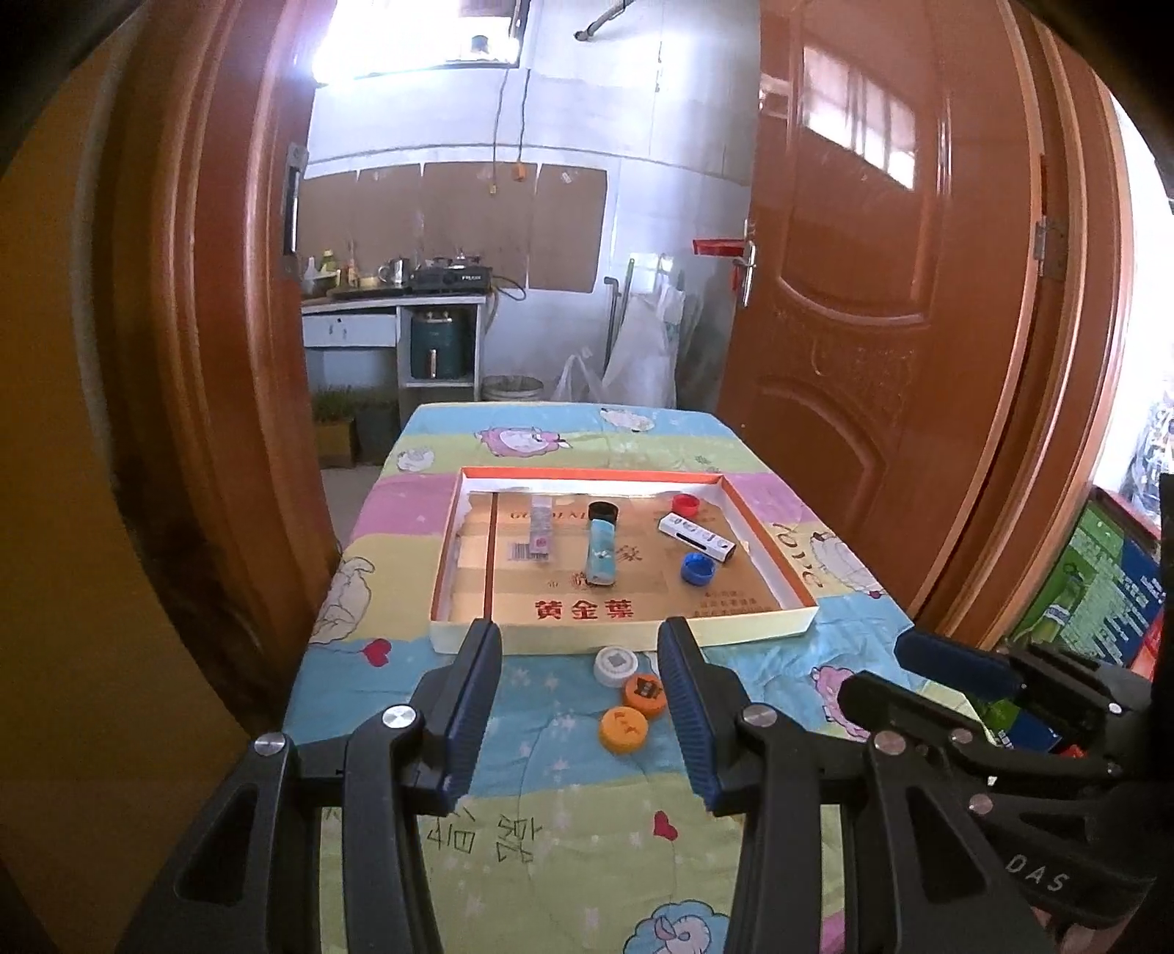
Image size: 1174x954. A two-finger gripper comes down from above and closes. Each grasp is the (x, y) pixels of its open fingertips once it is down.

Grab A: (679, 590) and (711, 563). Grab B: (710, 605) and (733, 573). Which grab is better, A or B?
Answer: A

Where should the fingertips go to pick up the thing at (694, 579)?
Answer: [[669, 567], [723, 584]]

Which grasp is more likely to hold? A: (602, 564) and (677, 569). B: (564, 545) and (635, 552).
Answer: B

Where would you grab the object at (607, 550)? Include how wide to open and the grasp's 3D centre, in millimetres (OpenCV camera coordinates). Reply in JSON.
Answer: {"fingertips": [[576, 555], [622, 559]], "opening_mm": 42, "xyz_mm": [15, 40, 404]}

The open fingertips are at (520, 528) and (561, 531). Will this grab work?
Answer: Yes

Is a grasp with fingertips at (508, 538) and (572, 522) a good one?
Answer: Yes

